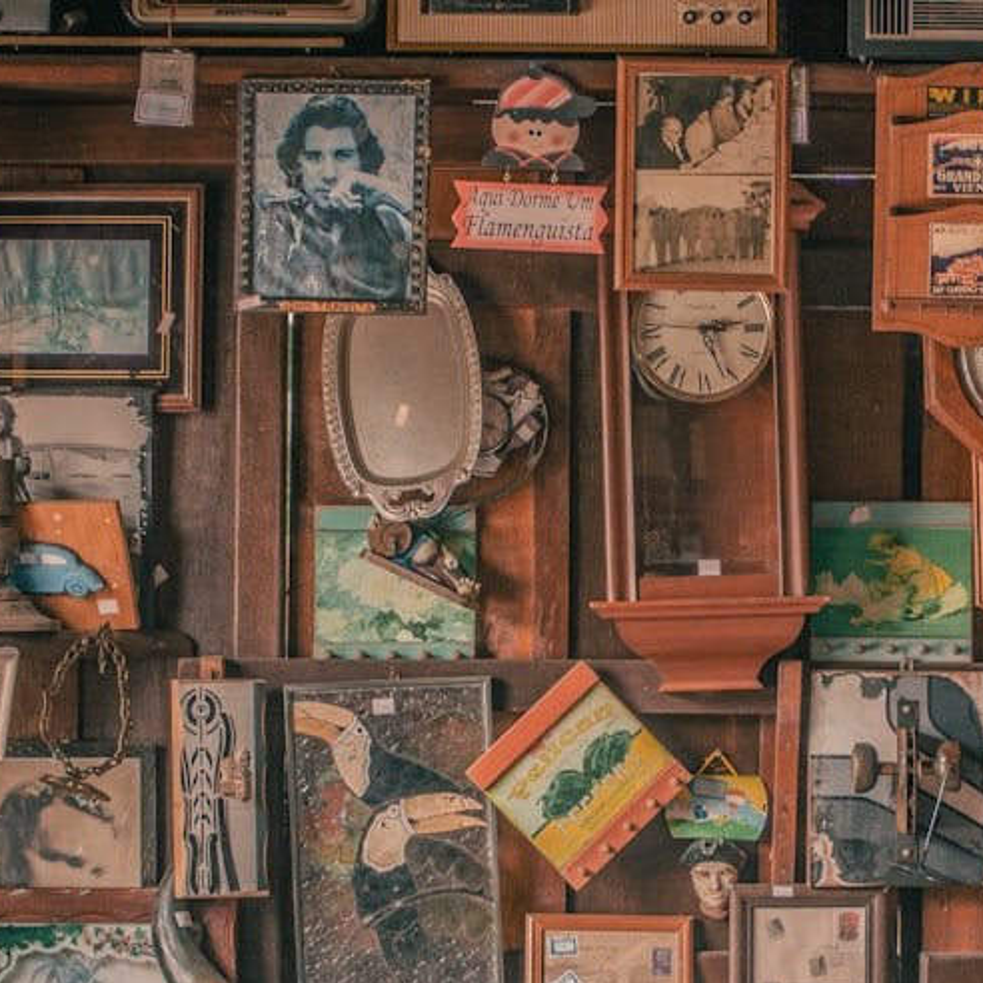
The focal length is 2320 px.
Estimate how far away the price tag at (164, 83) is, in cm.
445.3
